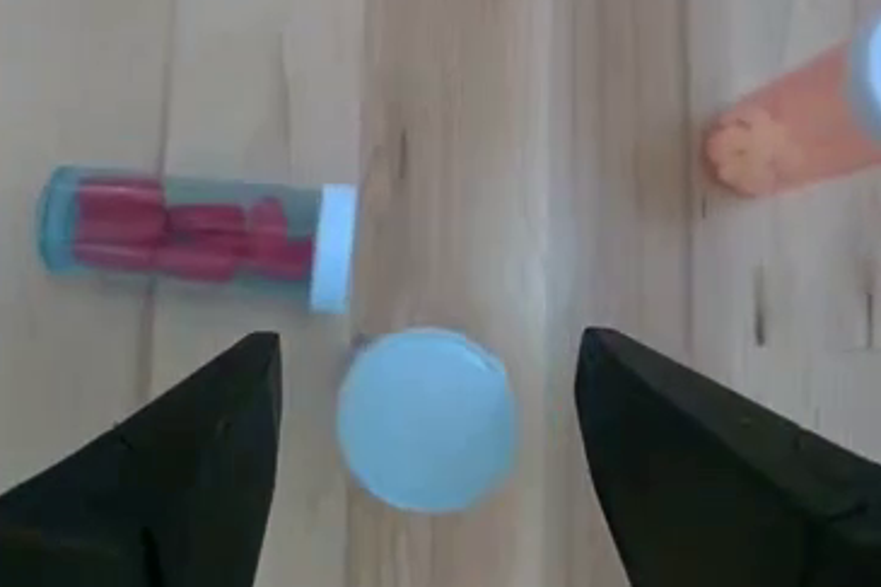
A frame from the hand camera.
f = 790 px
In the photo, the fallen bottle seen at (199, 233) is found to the left of the gripper.
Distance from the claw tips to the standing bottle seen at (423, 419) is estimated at 0.9 cm.
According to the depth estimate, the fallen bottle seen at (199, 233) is 16.3 cm from the camera.
